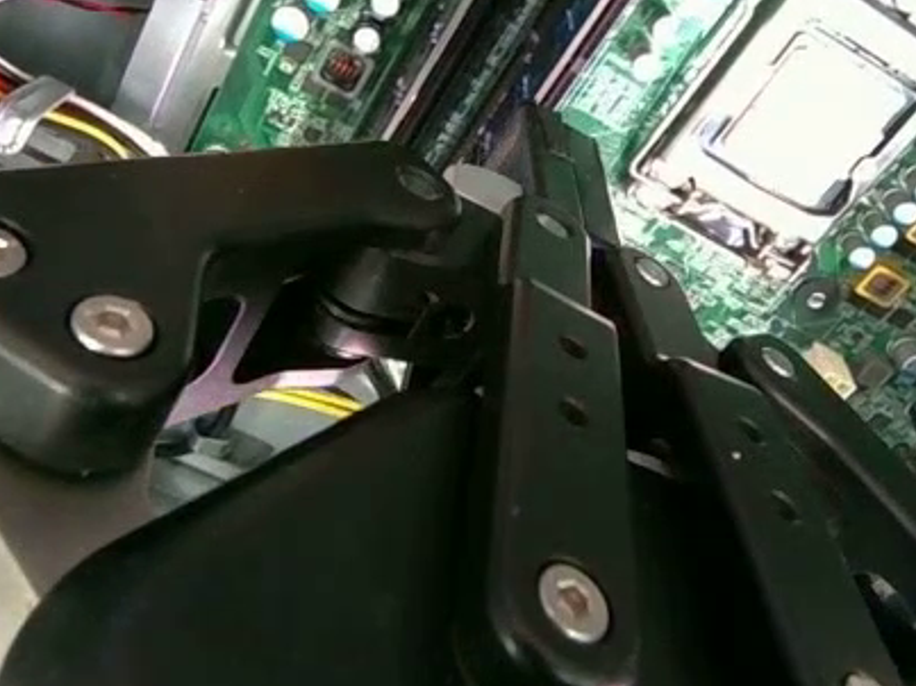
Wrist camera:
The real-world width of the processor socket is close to 6.6 centimetres.
